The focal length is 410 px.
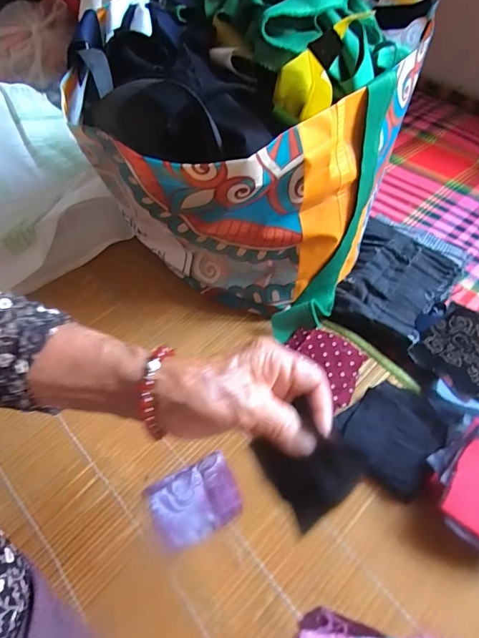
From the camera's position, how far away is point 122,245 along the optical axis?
56.2 centimetres

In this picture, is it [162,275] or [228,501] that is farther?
[162,275]

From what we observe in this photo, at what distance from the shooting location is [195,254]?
1.555 feet

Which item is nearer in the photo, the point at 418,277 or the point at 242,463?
the point at 242,463

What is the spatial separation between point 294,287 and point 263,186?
5.99 inches

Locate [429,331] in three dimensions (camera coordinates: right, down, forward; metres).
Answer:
(0.210, 0.012, 0.463)

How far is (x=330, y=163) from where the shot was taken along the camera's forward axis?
352 millimetres

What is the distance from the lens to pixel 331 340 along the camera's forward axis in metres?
0.448

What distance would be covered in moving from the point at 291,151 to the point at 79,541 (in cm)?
39.5

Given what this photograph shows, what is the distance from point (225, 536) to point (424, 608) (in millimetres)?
161

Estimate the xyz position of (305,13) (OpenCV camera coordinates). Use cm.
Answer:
(5.6, -26.2, 33.3)

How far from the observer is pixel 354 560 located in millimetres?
359

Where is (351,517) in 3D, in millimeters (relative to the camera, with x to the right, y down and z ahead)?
(96, 168, 373)

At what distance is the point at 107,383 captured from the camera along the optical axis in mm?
263

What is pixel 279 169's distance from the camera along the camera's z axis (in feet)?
1.072

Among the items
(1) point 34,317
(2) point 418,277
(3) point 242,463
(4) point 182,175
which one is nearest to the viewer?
(1) point 34,317

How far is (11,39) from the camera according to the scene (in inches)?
27.95

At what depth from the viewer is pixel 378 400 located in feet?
1.342

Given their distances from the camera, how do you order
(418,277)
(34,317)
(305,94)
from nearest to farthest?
1. (34,317)
2. (305,94)
3. (418,277)

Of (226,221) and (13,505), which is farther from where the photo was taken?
(13,505)

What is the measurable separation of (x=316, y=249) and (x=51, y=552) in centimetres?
38.2

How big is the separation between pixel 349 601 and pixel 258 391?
0.206 m

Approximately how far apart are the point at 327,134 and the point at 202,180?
0.114 meters
